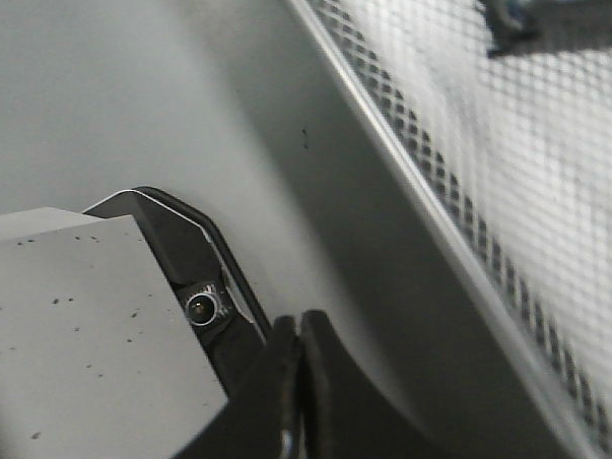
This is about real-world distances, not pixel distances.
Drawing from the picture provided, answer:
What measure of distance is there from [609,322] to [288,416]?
0.624 ft

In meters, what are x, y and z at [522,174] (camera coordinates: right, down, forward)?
(0.093, -0.024, 0.218)

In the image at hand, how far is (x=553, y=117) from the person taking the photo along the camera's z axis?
0.22 m

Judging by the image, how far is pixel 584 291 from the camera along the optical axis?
21.5 centimetres

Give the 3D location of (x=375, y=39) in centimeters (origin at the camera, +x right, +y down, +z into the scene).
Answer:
(3.2, -8.9, 23.3)

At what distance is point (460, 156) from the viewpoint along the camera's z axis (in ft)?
0.73

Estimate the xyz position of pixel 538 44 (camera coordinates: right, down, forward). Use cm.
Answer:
(5.5, -4.4, 12.0)

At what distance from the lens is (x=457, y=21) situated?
0.23 m

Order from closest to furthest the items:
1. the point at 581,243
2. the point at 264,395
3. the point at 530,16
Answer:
the point at 264,395
the point at 530,16
the point at 581,243

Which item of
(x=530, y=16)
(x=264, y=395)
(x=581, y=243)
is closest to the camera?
(x=264, y=395)

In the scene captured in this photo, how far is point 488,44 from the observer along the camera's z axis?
0.23 m

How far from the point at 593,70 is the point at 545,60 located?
0.02 m

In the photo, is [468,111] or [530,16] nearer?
[530,16]

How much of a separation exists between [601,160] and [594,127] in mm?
15

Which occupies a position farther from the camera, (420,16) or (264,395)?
(420,16)

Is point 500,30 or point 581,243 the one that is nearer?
point 500,30

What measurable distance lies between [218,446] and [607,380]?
20.4 centimetres

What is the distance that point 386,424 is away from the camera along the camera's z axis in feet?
0.23

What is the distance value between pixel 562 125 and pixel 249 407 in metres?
0.20

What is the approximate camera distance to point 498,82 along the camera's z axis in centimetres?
22.2

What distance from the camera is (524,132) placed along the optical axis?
0.720ft

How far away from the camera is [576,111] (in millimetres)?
219
